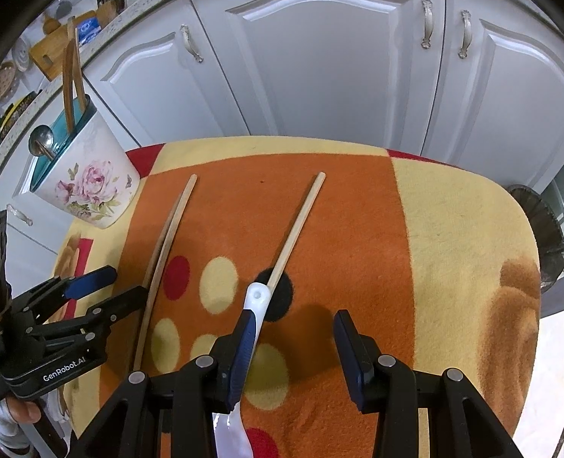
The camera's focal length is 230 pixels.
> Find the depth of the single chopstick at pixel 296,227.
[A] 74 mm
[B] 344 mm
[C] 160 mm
C
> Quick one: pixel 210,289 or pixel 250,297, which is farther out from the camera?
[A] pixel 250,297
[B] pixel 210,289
B
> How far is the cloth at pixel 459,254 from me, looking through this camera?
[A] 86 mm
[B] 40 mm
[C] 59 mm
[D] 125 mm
D
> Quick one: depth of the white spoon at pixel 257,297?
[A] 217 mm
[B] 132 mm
B
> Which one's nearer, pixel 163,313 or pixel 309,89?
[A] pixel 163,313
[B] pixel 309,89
A
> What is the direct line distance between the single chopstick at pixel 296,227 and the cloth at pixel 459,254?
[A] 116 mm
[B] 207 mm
A
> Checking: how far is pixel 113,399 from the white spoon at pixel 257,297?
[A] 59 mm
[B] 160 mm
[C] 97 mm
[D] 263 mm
C
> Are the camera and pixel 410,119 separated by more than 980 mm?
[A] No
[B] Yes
A
